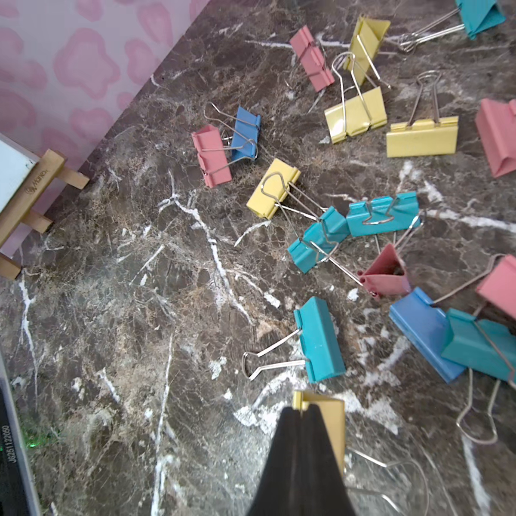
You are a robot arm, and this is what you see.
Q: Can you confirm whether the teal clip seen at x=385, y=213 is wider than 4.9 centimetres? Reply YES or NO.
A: NO
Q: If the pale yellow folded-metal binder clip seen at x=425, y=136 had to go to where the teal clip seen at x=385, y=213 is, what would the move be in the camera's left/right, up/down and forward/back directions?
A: left by 3.3 centimetres; down by 5.6 centimetres; back by 0.9 centimetres
